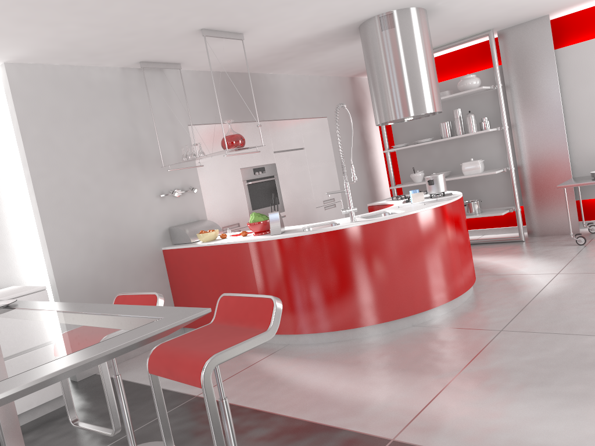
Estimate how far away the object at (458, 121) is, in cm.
651.6
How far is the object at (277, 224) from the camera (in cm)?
418.2
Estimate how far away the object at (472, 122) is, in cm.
636.7
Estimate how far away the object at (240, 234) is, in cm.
477.0
